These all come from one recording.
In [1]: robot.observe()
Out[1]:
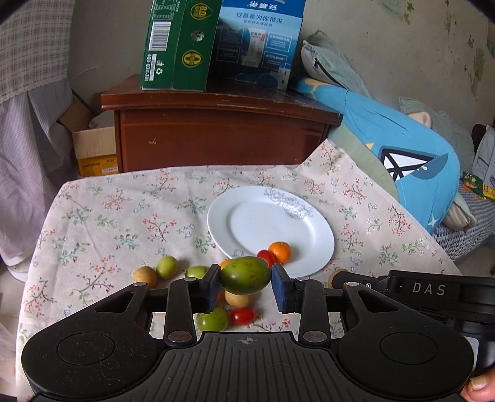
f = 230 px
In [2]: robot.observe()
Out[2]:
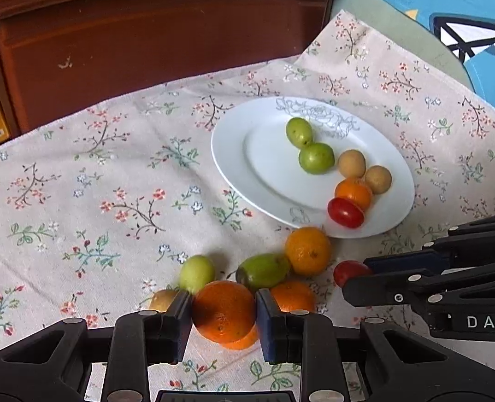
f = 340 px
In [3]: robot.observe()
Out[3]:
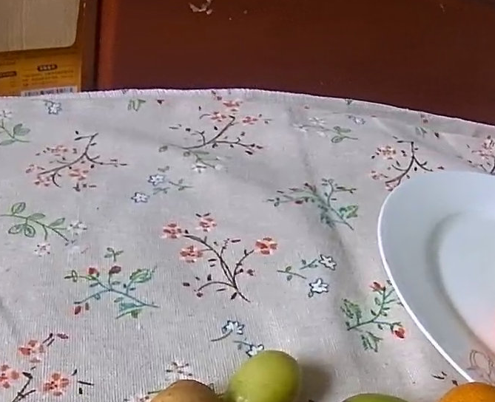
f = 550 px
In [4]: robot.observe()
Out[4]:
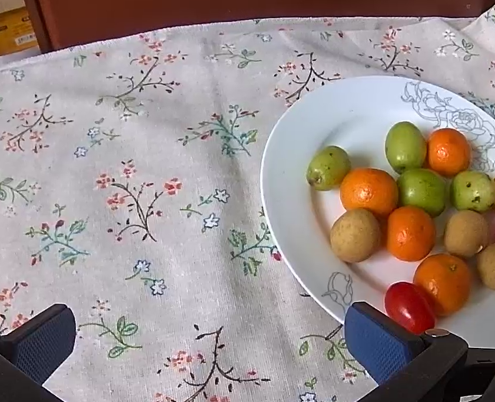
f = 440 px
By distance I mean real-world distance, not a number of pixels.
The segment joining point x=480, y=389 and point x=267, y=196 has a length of seventeen centimetres.
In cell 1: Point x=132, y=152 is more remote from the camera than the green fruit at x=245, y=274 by twenty-five centimetres.
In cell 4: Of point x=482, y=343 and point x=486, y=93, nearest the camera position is point x=482, y=343.
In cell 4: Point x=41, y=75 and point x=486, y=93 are thirty-seven centimetres apart.
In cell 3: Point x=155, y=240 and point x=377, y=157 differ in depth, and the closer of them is point x=155, y=240.
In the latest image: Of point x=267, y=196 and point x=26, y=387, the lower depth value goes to point x=26, y=387.
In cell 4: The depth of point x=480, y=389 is eight centimetres.
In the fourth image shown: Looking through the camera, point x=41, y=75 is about thirty-one centimetres away.
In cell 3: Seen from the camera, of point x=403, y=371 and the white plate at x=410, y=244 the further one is the white plate at x=410, y=244.
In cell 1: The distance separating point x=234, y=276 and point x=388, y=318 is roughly nine centimetres.
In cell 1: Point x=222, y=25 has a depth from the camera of forty-eight centimetres.
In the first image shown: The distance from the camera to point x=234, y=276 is fourteen centimetres.
